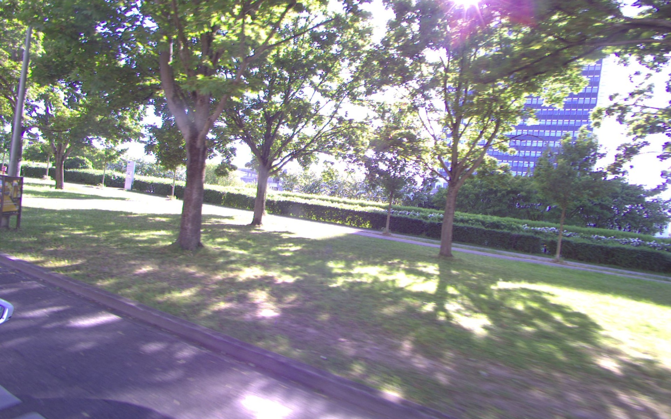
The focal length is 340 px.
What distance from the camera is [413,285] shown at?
7928mm

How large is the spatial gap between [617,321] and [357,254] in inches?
302

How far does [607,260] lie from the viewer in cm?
2216

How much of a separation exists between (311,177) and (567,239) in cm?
3226

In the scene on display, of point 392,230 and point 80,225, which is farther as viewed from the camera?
point 392,230

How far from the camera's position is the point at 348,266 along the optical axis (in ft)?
31.7

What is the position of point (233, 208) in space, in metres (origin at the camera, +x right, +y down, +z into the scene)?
(-9.64, -0.94, 32.23)

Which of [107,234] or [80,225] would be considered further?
[80,225]

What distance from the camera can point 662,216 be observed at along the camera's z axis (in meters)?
31.9

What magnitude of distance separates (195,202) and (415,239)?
1716cm

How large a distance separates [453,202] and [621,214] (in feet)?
93.7

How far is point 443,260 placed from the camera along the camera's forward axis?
14.0 metres

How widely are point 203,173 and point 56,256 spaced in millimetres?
3259

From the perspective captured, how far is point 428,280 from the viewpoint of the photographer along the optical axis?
9.03 m

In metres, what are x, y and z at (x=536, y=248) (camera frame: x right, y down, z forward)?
(13.81, 1.98, 23.86)

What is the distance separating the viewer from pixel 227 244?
10.9 m

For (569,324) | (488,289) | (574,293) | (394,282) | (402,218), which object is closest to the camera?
(569,324)

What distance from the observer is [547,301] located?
812cm

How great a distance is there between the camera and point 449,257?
567 inches

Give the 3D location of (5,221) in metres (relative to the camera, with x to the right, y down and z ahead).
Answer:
(-9.03, 0.07, 9.39)

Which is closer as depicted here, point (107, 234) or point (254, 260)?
point (254, 260)

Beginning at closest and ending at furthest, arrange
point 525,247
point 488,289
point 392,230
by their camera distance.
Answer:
point 488,289 < point 525,247 < point 392,230

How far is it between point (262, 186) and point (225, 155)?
5.37 metres
